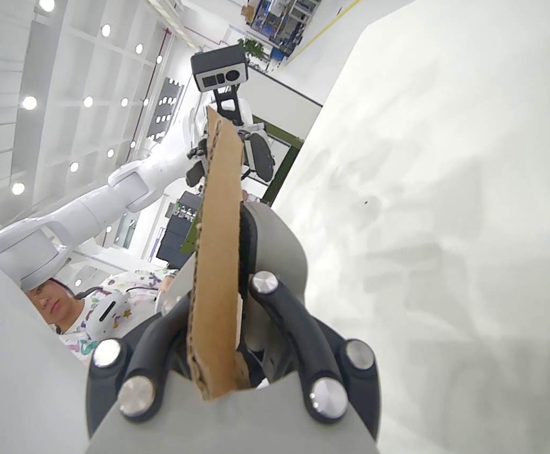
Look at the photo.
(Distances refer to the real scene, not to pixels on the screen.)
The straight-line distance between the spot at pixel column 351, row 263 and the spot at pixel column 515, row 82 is 231 mm.
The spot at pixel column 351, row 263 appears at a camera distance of 329 mm.
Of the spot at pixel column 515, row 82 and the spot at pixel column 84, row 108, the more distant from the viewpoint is the spot at pixel column 84, row 108.
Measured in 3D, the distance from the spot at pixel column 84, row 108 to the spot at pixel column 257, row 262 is 6495 mm.
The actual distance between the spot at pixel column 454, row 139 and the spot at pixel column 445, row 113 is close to 41 mm.
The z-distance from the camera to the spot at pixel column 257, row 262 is 96 mm.
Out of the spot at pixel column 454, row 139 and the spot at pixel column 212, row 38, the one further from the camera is the spot at pixel column 212, row 38.
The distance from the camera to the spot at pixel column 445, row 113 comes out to 272 mm.
